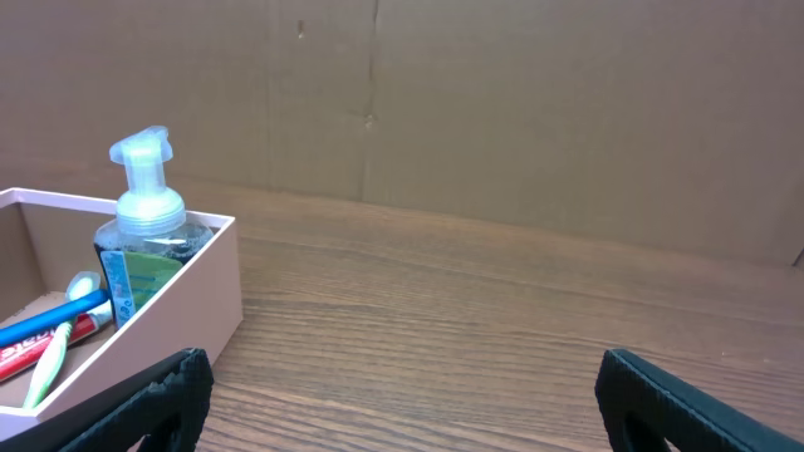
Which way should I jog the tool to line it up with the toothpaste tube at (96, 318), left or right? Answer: Left for the toothpaste tube at (96, 318).
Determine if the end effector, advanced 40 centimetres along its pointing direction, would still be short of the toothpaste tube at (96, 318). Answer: No
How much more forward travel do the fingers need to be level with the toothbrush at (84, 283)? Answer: Around 0.210 metres to go.
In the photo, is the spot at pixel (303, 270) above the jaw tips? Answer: Yes.
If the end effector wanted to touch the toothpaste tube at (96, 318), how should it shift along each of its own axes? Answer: Move the gripper 0.241 metres to the left, 0.130 metres down and 0.187 metres forward.
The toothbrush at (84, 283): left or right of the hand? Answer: My answer: left.
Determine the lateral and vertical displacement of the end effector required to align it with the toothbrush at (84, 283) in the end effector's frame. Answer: To line the gripper up with the toothbrush at (84, 283) in its own frame, it should move 0.261 metres to the left and 0.112 metres down.
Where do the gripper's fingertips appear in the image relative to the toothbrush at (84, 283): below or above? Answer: In the image, the gripper's fingertips are below the toothbrush at (84, 283).
